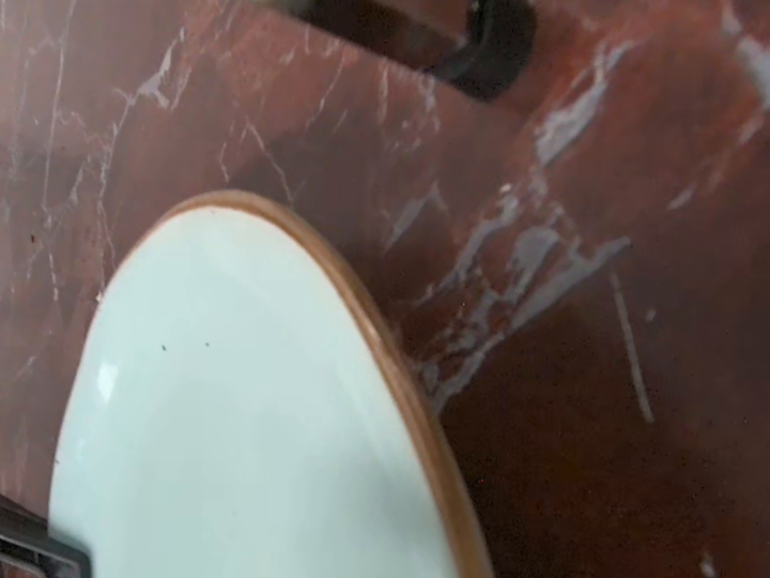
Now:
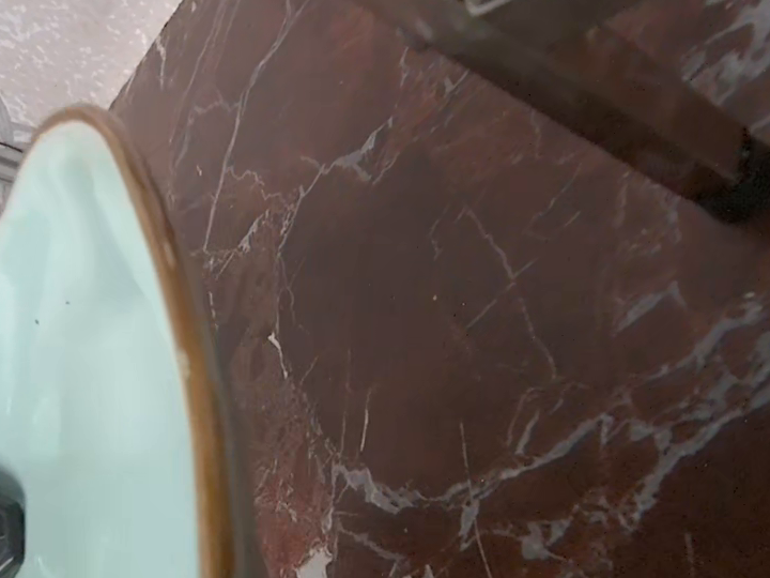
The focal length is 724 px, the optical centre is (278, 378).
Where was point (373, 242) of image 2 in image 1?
[174, 177]
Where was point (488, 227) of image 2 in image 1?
[268, 143]
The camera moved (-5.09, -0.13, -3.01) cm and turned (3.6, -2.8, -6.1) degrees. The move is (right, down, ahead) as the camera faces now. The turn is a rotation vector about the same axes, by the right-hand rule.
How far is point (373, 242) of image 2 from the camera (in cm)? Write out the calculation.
Match in image 1: (174, 177)
Lens distortion: small, but non-square pixels can throw off triangulation
Estimated depth ~ 26.4 cm
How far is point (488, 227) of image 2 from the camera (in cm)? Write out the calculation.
Match in image 1: (268, 143)
Lens distortion: small, but non-square pixels can throw off triangulation
Estimated depth ~ 21.5 cm
